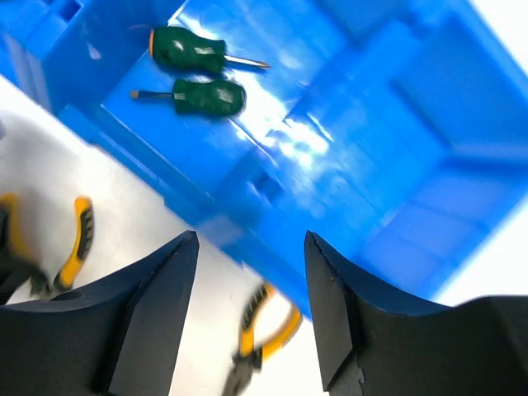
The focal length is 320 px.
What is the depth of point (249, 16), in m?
0.282
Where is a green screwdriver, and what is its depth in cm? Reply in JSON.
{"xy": [219, 98], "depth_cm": 26.6}
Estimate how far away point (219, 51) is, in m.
0.261
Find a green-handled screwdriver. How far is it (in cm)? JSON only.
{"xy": [175, 47], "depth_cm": 25.3}
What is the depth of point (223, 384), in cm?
35.4
